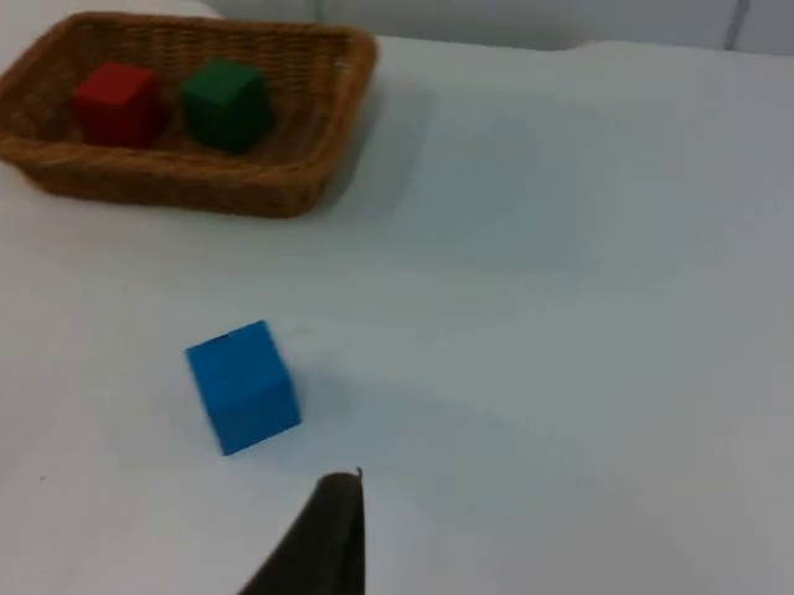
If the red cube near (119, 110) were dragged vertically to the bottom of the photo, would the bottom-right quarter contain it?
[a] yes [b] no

b

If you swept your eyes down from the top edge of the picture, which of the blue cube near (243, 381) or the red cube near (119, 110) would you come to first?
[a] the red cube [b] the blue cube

a

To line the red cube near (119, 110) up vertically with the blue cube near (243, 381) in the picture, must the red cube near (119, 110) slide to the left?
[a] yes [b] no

b

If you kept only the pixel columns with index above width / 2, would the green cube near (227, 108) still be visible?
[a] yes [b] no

b

